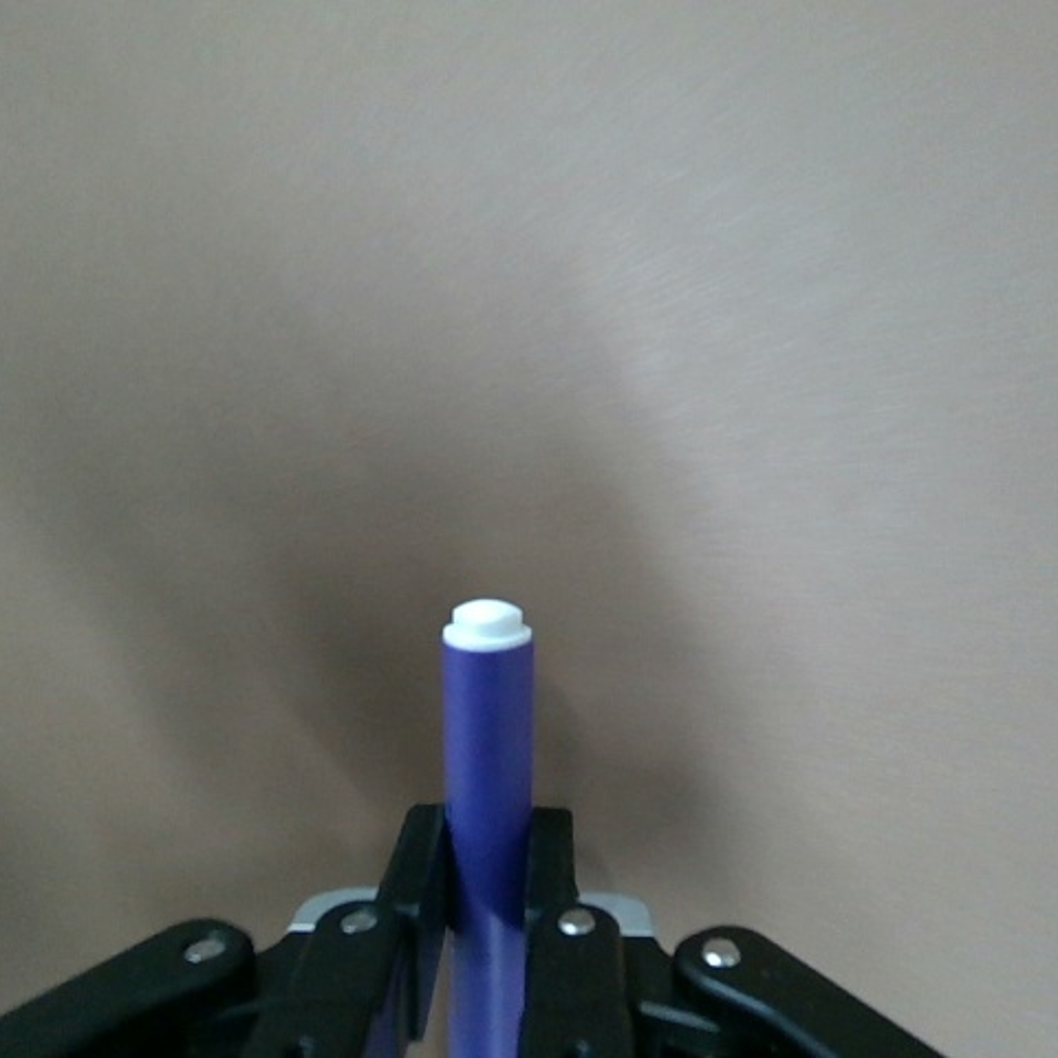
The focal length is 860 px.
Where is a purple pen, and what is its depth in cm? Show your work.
Position in the image: (486, 752)
Opposite edges: (448, 828), (530, 828)
Size in the image = 530 - 448 = 82 px
Physical size ≈ 1.4 cm
Distance = focal length × physical size / size in the image = 860 × 1.4 / 82 = 14.7 cm
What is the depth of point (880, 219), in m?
0.15
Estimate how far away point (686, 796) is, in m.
0.17
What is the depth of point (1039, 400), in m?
0.15
